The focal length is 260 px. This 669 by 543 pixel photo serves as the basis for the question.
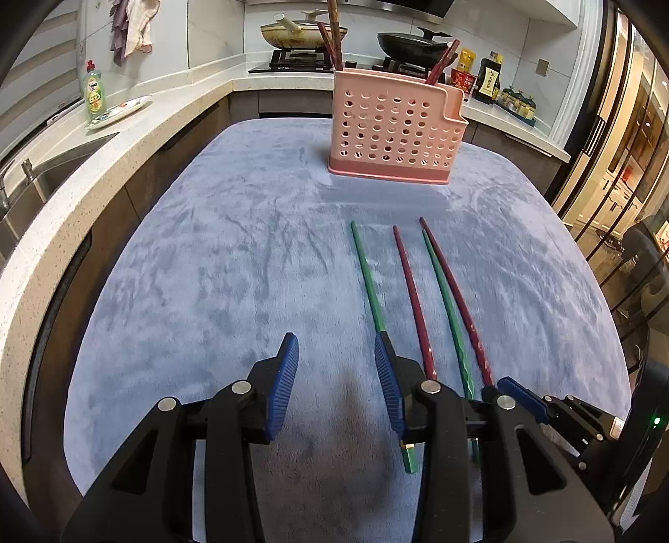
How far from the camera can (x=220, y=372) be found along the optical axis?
0.541 feet

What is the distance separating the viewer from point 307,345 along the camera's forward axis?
7.36 inches

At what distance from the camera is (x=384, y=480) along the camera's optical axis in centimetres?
12.6

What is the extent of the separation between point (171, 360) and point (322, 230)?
0.189m

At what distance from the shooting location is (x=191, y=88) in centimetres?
49.1

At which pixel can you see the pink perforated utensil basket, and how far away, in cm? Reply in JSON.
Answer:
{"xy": [393, 125], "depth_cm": 27.8}

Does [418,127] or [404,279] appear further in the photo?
[418,127]

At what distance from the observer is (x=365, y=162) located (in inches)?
12.76

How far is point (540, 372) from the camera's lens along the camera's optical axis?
17.4cm

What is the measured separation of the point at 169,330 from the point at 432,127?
0.371 m

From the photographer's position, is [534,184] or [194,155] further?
[534,184]

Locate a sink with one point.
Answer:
(37, 176)

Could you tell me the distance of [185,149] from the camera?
0.428m

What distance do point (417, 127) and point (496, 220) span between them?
0.551 feet

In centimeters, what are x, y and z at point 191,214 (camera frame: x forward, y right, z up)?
(26.6, -17.1, 6.7)

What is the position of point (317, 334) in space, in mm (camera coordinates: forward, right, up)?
(193, -14, -48)

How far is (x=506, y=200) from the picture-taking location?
352mm

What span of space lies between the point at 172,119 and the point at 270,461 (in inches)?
20.46

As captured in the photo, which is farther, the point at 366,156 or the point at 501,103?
the point at 501,103

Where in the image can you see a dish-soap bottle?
(94,92)
